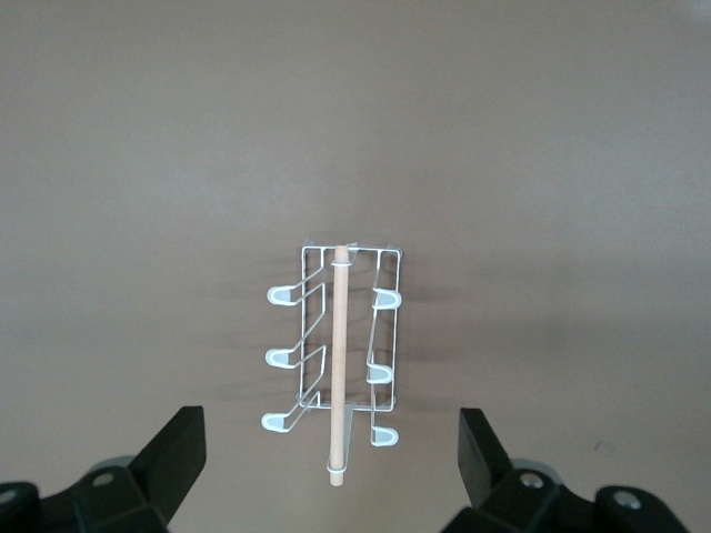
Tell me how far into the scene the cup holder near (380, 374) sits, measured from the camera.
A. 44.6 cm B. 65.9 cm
A

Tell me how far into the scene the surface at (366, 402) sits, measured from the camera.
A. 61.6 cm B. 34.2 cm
A

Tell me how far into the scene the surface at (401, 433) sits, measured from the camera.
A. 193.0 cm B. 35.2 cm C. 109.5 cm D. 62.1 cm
D

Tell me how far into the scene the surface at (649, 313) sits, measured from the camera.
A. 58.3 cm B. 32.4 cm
A

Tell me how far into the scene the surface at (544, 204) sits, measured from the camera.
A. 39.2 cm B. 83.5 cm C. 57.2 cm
C

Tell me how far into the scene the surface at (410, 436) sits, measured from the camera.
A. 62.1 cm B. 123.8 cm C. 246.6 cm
A

